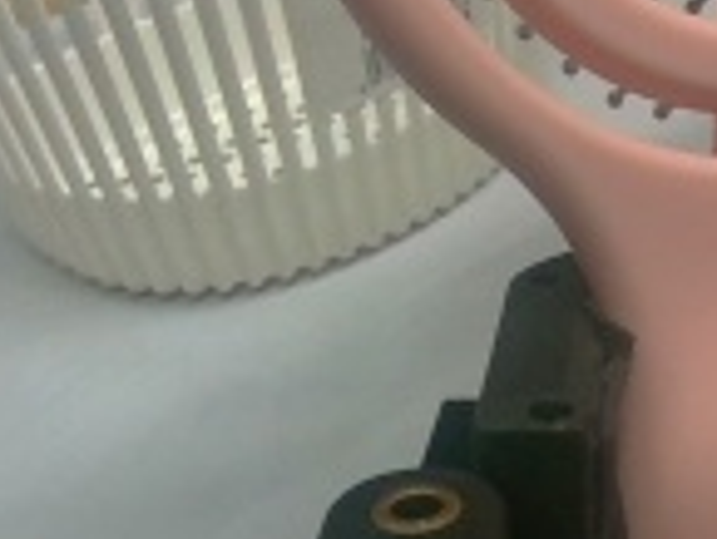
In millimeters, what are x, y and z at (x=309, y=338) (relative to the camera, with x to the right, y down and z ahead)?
(-10, 16, 254)

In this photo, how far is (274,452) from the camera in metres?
0.228

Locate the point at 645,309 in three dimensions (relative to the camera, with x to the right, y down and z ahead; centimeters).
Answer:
(2.3, 0.3, 8.5)

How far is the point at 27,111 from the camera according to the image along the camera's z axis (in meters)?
0.247

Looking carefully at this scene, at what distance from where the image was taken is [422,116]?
0.258m

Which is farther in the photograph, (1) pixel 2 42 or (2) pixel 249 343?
(2) pixel 249 343

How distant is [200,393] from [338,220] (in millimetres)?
51

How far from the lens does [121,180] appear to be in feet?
0.825

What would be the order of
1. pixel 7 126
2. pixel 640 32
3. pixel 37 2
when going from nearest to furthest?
pixel 640 32 < pixel 37 2 < pixel 7 126

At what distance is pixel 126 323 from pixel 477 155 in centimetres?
9.4

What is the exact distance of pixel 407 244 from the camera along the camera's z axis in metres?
0.275

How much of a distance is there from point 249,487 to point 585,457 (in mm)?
157

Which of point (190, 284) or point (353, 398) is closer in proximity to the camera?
point (353, 398)

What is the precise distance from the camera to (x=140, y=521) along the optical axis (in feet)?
0.725

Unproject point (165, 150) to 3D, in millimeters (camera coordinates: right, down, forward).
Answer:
(-38, -24, 240)

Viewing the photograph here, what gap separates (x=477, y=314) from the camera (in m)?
0.250

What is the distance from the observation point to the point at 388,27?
0.081 meters

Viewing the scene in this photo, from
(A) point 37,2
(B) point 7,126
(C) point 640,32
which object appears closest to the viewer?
(C) point 640,32

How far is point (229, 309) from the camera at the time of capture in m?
0.268

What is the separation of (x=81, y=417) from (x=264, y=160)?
2.65 inches

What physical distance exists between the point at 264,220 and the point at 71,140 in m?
0.042
